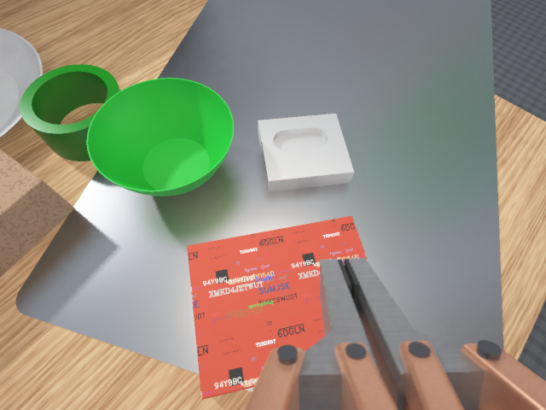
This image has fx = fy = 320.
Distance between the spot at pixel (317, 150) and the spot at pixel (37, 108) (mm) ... 305
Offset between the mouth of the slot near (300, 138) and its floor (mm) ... 9
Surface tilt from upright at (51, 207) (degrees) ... 0
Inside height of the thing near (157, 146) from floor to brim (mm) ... 59
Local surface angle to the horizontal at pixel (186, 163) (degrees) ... 0
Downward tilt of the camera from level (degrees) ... 63
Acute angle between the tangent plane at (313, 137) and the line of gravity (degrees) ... 88
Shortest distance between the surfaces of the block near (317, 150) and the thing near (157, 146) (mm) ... 42
